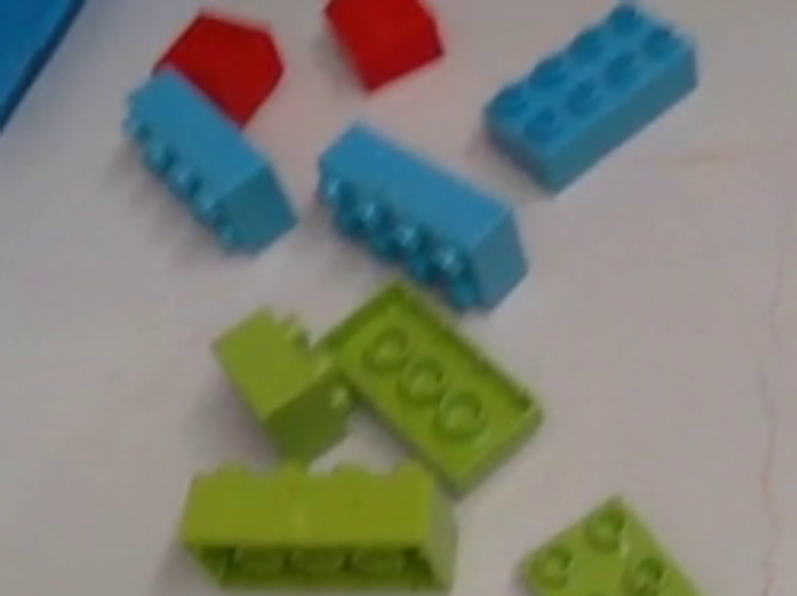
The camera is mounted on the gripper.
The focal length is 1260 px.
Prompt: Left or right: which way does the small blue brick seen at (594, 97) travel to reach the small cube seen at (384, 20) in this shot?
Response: Left.

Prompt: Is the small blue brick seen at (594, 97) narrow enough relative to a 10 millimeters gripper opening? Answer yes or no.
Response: No.

